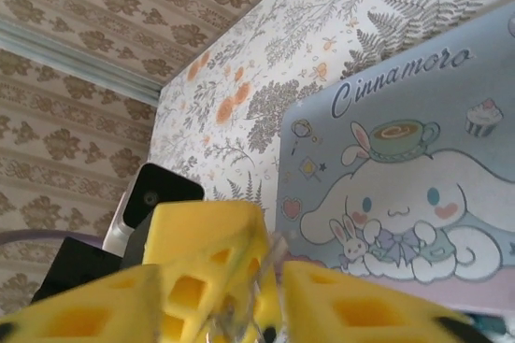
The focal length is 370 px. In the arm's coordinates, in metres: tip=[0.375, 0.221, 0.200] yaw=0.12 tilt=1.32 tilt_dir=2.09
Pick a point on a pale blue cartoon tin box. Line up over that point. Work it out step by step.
Pale blue cartoon tin box: at (397, 171)
Going straight down, the gripper lands at: (456, 322)
Gap right in the picture ≈ 0.000 m
Gap up in the picture ≈ 0.068 m
Picture right, in the arm's axes = (cos(yaw), sin(yaw)) = (cos(0.12), sin(0.12)) = (0.993, 0.120)
Picture up, in the arm's axes = (-sin(yaw), cos(yaw)) = (-0.120, 0.993)
Move = gap right · picture right + gap up · picture up = 0.000 · (0.993, 0.120) + 0.068 · (-0.120, 0.993) = (-0.008, 0.068) m
New position = tip + move = (0.375, 0.221) + (-0.008, 0.068) = (0.367, 0.289) m
Distance to move = √((-0.008)² + 0.068²) = 0.068 m
Lined up before moving (within 0.02 m)? 0.068 ≥ 0.02, so no
